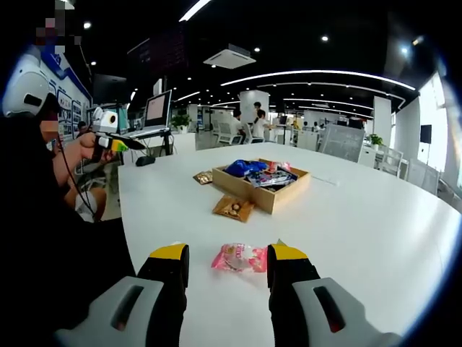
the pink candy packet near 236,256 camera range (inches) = 6.5
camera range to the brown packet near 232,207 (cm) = 29.6
